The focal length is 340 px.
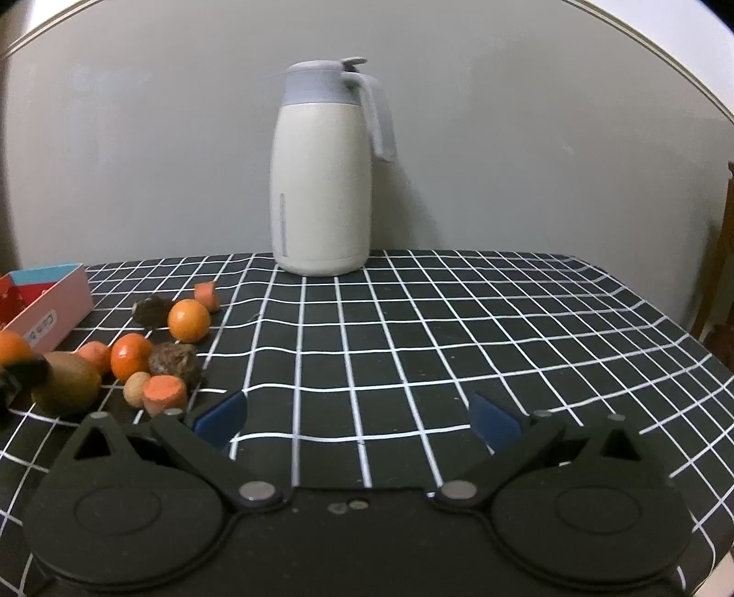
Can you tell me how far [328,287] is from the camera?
1.263 ft

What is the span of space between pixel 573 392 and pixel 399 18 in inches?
21.18

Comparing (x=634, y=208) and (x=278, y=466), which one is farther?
(x=634, y=208)

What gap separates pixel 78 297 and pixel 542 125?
717 mm

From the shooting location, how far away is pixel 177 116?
414 mm

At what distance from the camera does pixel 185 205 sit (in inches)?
18.85

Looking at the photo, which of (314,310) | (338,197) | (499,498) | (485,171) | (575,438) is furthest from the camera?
(485,171)

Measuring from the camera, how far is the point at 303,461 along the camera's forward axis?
6.87 inches

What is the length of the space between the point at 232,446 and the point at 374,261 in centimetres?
33.2

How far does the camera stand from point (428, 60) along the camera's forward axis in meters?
0.41

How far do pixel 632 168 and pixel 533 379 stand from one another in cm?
60.4

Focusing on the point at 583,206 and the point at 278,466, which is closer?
the point at 278,466

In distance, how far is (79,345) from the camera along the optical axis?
25.5cm

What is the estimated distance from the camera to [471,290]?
1.282 feet

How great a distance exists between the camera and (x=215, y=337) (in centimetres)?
28.4

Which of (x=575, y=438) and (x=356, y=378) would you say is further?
(x=356, y=378)

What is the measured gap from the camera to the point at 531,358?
265 millimetres

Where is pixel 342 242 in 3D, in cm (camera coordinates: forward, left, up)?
(39.6, 1.9, 7.9)

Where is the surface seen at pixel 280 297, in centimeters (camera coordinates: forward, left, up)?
(35.6, 8.4, 1.3)

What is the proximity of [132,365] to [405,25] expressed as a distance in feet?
1.81

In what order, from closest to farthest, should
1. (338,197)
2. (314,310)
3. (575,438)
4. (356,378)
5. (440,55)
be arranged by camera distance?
1. (575,438)
2. (356,378)
3. (314,310)
4. (338,197)
5. (440,55)

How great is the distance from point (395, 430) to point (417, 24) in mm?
543

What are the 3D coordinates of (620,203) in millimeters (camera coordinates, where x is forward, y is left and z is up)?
(521, -537, 219)
